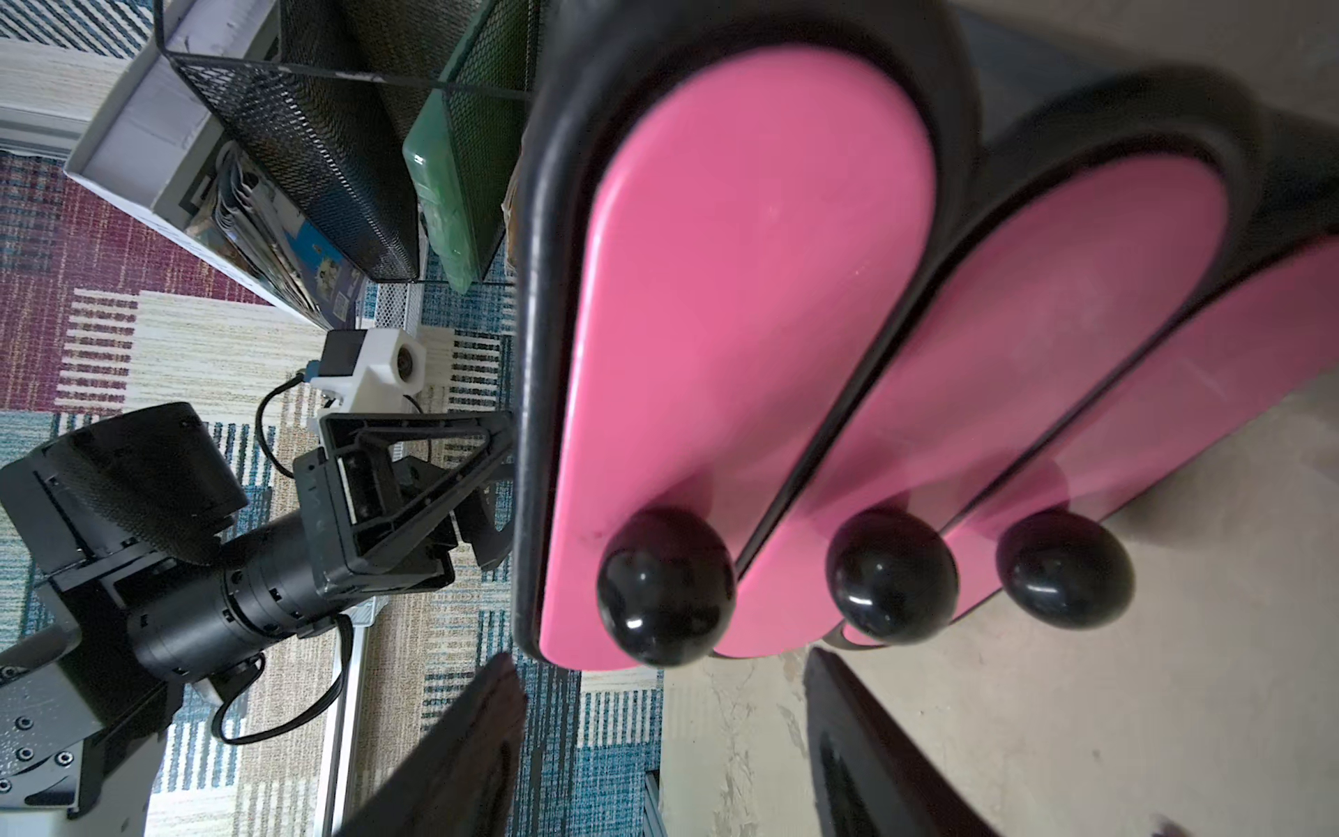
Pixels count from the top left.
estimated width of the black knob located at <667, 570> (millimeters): 29
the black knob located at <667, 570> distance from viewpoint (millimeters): 95
